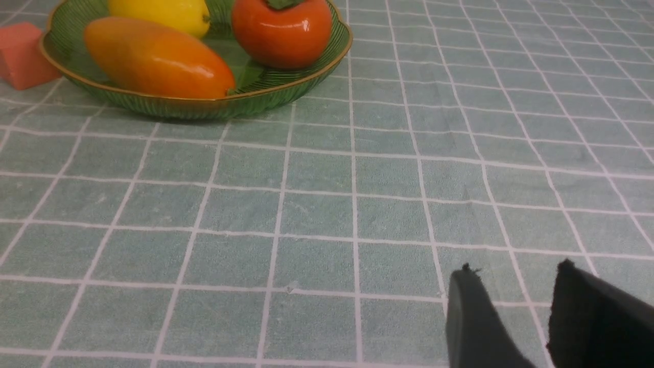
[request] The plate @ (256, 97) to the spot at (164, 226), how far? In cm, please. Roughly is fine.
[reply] 11
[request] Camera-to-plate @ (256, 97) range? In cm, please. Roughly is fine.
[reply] 33
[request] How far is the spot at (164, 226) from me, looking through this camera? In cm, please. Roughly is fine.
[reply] 28
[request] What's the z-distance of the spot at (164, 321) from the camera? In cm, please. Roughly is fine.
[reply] 23
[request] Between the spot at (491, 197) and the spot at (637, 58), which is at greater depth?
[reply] spot at (637, 58)
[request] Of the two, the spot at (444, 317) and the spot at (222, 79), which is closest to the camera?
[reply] spot at (444, 317)
